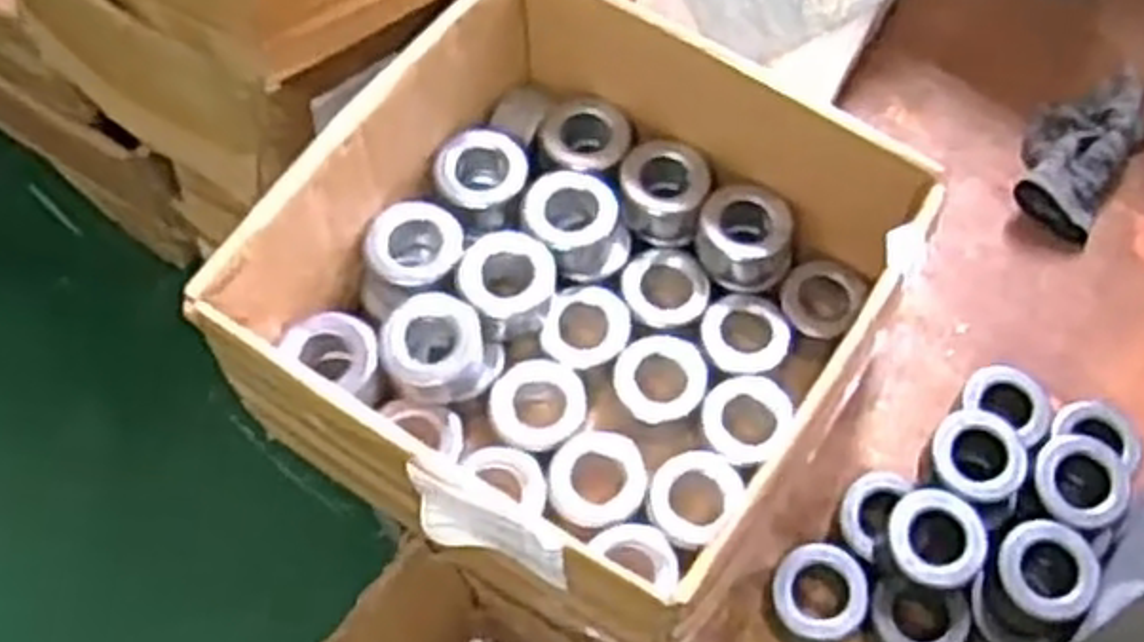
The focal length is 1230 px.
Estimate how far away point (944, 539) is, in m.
0.734
